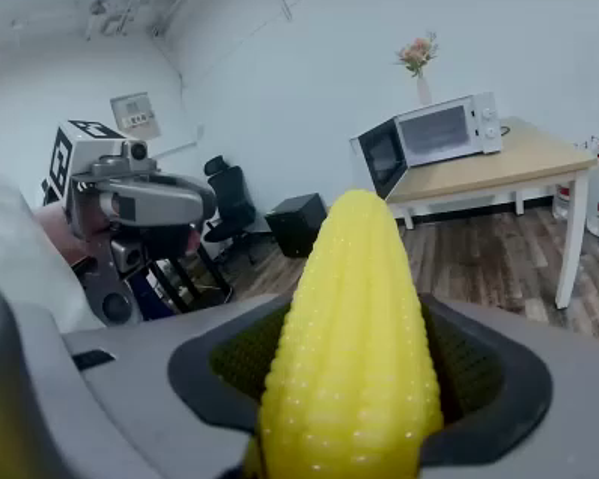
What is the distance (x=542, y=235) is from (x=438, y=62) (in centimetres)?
139.4

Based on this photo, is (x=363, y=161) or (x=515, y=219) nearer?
(x=363, y=161)

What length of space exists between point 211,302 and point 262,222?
1087 mm

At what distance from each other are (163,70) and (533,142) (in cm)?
352.0

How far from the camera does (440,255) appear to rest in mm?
1408

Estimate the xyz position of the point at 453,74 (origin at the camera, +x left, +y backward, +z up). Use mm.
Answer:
(-977, -991, 1054)

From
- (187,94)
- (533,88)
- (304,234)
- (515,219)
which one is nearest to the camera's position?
(533,88)

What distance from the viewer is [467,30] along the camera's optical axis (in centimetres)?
77.0

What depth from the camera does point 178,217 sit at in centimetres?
17.9

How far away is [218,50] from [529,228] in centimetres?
321.0

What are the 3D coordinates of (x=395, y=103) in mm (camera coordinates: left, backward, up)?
(-659, -1327, 968)

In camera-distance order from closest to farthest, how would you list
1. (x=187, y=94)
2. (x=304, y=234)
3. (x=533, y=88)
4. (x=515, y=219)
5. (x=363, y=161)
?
(x=363, y=161)
(x=533, y=88)
(x=515, y=219)
(x=304, y=234)
(x=187, y=94)

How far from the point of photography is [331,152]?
185.0 cm

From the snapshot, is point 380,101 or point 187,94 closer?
point 380,101

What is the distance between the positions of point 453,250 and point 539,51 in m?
1.512

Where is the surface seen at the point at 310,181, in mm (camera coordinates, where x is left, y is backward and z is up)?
(-97, -2150, 550)

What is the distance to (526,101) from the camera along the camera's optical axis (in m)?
0.812

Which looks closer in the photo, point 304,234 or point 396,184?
point 396,184

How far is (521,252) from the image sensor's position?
1011mm

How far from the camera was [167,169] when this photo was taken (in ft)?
8.144

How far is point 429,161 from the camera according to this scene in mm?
830

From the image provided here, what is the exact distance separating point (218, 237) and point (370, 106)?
2009 millimetres

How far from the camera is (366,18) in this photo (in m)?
1.061
